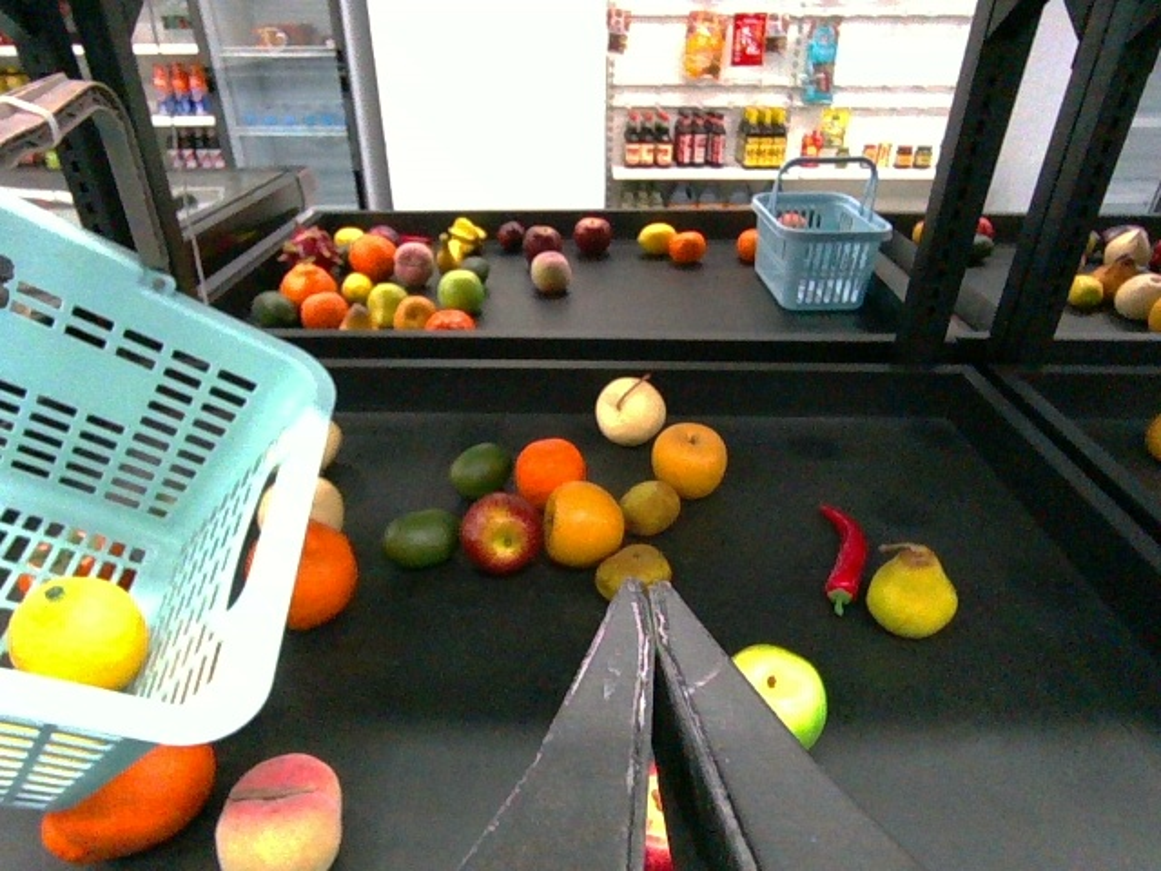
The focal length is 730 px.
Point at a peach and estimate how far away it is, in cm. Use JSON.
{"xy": [278, 813], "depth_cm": 43.7}
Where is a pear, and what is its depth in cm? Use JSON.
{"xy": [913, 592], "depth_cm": 61.7}
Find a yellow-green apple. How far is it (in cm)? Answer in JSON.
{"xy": [786, 690], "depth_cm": 52.0}
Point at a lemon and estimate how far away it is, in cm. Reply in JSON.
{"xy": [73, 630], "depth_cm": 41.4}
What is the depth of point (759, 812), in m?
0.061
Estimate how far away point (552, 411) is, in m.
0.978
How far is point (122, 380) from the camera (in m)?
0.481
